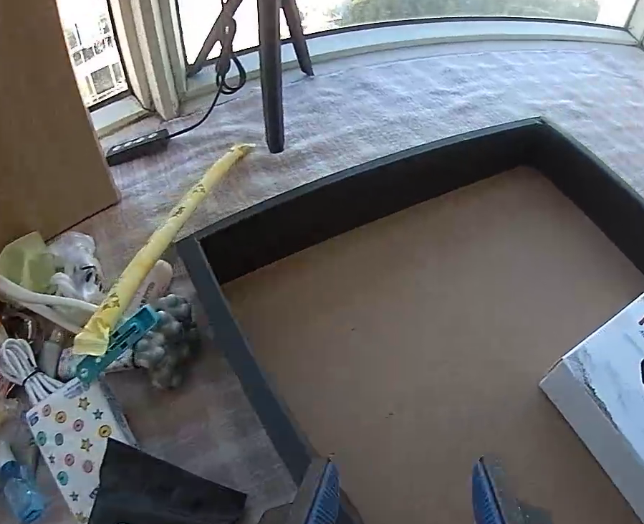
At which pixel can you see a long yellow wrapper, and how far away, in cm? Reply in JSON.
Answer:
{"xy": [164, 233], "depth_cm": 28.4}

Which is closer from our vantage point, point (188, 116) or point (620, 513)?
point (620, 513)

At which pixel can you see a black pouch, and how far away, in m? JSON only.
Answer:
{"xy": [156, 505], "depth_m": 0.187}

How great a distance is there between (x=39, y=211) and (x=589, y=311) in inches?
18.28

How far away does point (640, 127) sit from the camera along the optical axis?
0.456 meters

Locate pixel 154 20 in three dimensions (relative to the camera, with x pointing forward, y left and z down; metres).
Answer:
(0.374, 0.176, -0.247)

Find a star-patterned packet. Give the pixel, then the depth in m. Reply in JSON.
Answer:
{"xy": [75, 441], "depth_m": 0.207}

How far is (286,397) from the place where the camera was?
24.9 centimetres

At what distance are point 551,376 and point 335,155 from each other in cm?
26.2

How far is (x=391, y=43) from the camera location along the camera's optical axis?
52.8 cm

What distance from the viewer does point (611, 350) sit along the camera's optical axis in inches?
8.26

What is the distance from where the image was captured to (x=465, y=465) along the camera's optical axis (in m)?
0.215

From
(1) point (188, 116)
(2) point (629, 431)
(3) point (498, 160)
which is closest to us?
(2) point (629, 431)

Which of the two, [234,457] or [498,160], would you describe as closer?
[234,457]

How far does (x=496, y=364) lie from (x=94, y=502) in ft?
0.812

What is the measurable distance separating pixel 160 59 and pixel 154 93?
49 mm

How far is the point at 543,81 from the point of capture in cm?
50.8

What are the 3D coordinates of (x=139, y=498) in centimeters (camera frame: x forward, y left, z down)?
(18.7, 9.8, 11.1)

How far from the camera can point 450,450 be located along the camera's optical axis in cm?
22.2

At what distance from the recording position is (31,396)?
23.2cm
